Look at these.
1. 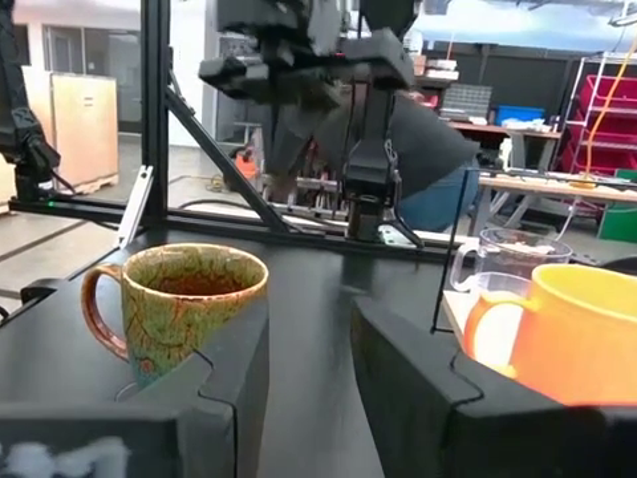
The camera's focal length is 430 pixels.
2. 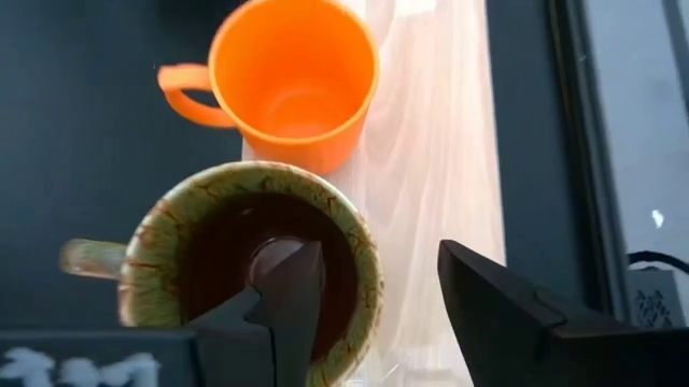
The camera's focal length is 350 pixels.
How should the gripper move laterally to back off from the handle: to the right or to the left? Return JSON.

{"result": "right"}

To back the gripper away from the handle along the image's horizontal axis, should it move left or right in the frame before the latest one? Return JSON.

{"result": "right"}

